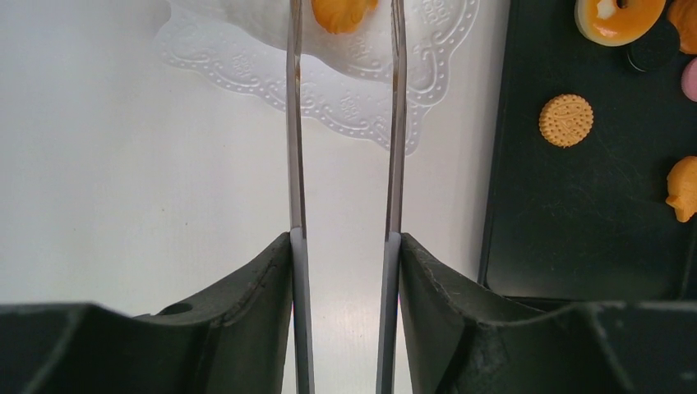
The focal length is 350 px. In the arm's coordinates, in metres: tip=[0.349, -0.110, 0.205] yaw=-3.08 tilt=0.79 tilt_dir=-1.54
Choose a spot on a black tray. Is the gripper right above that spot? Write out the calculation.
Black tray: pixel (587, 238)
Spot straight below the gripper: (341, 198)
Error right in the image ≈ 0.248 m
Error up in the image ≈ -0.041 m
Image right, in the arm's axes = (cos(yaw), sin(yaw)) = (cos(-3.08), sin(-3.08)) = (-0.998, -0.062)
Image up, in the arm's axes = (-sin(yaw), cos(yaw)) = (0.062, -0.998)
Move = error right × image right + error up × image up = 0.248 × (-0.998, -0.062) + (-0.041) × (0.062, -0.998) = (-0.250, 0.026) m
Goal = tip + move = (0.349, -0.110) + (-0.250, 0.026) = (0.099, -0.084) m
Length of the move = √((-0.250)² + 0.026²) = 0.251 m
Lined up (within 0.02 m)? 0.251 ≥ 0.02, so no
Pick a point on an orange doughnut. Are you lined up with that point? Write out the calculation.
Orange doughnut: pixel (611, 25)
Spot straight below the gripper: (341, 198)
Error right in the image ≈ 0.233 m
Error up in the image ≈ 0.153 m
Image right, in the arm's axes = (cos(yaw), sin(yaw)) = (cos(-3.08), sin(-3.08)) = (-0.998, -0.062)
Image up, in the arm's axes = (-sin(yaw), cos(yaw)) = (0.062, -0.998)
Move = error right × image right + error up × image up = 0.233 × (-0.998, -0.062) + 0.153 × (0.062, -0.998) = (-0.223, -0.167) m
Goal = tip + move = (0.349, -0.110) + (-0.223, -0.167) = (0.126, -0.277) m
Length of the move = √((-0.223)² + (-0.167)²) = 0.279 m
Lined up (within 0.02 m)? 0.279 ≥ 0.02, so no
